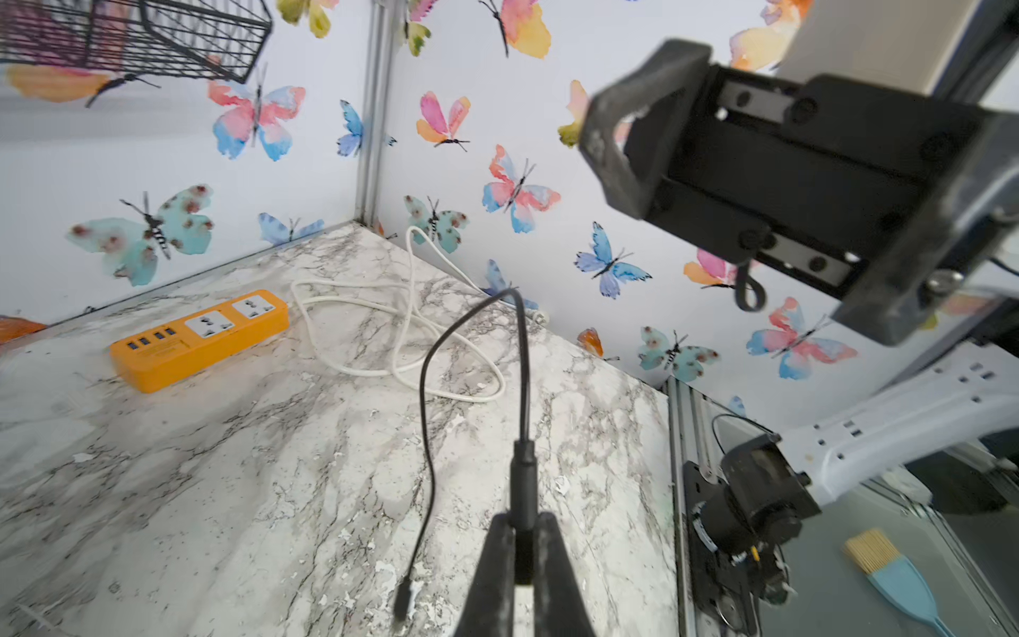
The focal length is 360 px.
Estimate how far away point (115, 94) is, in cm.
36.2
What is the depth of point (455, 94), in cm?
63.6
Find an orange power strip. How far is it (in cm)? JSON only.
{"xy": [167, 352], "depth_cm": 36.3}
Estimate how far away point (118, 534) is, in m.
0.275
